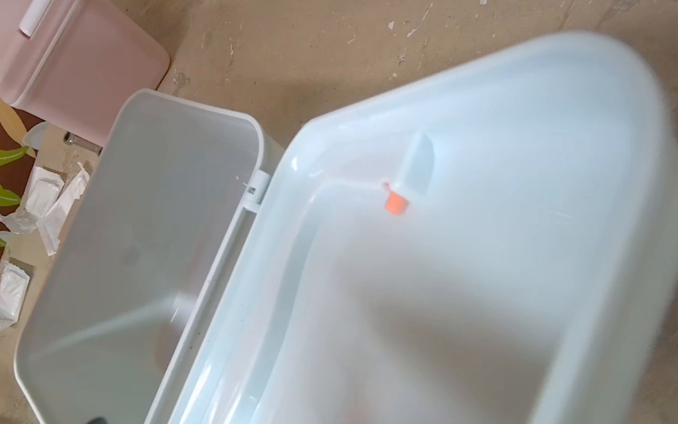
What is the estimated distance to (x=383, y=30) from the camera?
35.3 centimetres

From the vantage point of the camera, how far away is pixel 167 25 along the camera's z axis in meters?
0.52

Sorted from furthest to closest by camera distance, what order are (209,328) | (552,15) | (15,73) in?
(15,73) > (552,15) > (209,328)

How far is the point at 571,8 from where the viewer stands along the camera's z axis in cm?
29.0

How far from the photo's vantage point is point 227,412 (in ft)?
0.57

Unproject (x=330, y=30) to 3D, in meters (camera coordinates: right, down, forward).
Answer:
(-0.011, -0.163, 0.380)

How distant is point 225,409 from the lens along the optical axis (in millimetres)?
176

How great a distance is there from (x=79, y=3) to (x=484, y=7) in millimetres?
391

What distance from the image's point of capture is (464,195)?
0.11 meters

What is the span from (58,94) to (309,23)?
0.29 meters

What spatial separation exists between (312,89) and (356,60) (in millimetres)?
46

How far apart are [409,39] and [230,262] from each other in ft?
0.80

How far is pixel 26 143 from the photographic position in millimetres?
640

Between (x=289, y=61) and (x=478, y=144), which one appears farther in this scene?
(x=289, y=61)

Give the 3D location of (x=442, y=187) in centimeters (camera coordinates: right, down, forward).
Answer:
(2.7, -0.6, 11.1)

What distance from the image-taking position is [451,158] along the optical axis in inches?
4.17

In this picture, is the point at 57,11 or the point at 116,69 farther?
the point at 116,69

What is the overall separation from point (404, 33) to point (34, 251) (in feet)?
1.89

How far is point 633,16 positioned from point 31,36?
0.51 meters

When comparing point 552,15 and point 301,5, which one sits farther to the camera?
point 301,5

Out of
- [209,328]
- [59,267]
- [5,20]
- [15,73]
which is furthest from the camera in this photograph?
[5,20]

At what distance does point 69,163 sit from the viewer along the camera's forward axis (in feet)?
1.78

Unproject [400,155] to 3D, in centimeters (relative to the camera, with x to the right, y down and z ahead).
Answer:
(1.7, -1.5, 11.7)
